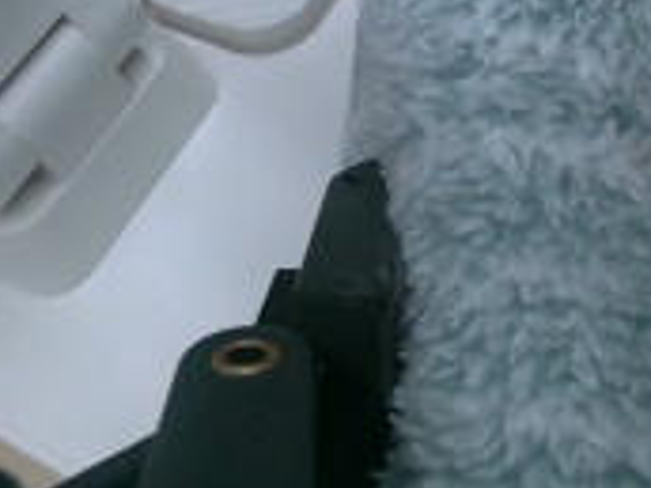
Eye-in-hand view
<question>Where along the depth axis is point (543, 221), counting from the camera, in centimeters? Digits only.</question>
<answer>7.1</answer>
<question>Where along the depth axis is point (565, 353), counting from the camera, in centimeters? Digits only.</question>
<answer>6.6</answer>
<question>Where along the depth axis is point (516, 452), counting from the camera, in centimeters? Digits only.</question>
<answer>6.3</answer>
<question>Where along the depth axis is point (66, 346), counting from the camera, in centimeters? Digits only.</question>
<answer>14.4</answer>
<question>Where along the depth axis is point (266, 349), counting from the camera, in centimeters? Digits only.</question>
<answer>7.1</answer>
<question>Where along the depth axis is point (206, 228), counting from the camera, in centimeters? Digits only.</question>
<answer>14.6</answer>
